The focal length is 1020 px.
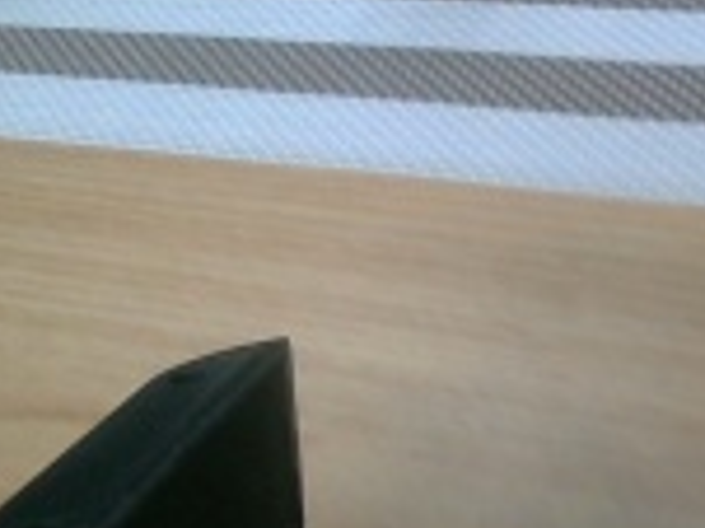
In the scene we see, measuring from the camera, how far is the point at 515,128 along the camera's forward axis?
0.16 m

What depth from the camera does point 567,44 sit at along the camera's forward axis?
0.530 feet

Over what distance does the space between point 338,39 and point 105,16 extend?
49 mm

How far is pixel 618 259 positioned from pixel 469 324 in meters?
0.02

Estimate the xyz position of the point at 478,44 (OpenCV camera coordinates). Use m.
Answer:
(0.021, -0.036, 0.169)

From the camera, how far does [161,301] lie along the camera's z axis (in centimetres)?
16.2

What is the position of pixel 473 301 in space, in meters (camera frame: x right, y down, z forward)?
(0.017, 0.005, 0.142)

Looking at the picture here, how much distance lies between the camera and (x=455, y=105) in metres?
0.16

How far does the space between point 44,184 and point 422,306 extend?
0.244 feet

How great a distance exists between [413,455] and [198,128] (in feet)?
0.24

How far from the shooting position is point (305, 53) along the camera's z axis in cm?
18.1

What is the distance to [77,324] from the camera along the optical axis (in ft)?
0.55

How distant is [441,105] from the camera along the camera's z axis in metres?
0.16

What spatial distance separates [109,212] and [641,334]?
0.09m

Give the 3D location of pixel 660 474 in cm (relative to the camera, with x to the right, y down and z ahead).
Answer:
(3.7, 2.6, 11.8)

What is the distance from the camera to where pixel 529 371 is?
0.435ft

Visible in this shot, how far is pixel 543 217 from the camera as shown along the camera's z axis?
145mm

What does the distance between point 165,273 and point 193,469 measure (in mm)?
88
